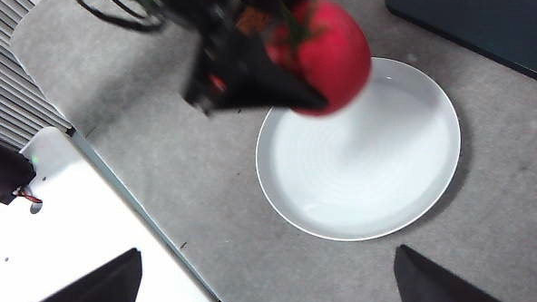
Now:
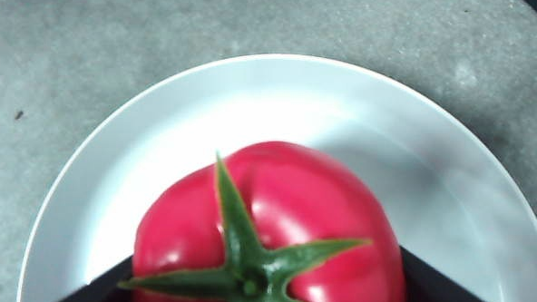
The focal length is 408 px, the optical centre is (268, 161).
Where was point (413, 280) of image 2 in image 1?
on the gripper
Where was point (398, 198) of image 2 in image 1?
[395, 99]
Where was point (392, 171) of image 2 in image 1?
[391, 91]
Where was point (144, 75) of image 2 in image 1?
hidden
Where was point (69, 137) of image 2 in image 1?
[262, 113]
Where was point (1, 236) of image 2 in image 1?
[237, 154]
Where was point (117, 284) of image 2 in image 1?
on the gripper
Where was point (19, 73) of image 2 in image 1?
hidden
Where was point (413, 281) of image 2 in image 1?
on the gripper
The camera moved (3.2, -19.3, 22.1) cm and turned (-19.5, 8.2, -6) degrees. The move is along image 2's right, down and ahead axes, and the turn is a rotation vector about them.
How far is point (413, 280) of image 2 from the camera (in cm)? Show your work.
Match in image 1: it moves with the camera, so can't triangulate
Estimated depth ≈ 9.9 cm
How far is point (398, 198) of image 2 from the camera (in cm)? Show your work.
Match in image 1: (395, 99)
Lens distortion: small
Without the rotation = (395, 99) rotated by (19.5, -8.2, 6) degrees = (357, -39)
Shift in y = -39 − 198 = -237 px
Pixels from centre = -39 − 161 = -200 px
Depth = (focal length × move down − pixels from centre × move ahead) / shift = (408 × (-19.3) − (-200) × 22.1) / (-237) = (-7874.4 − (-4420)) / (-237) = -3454.4 / (-237) = 14.6 cm
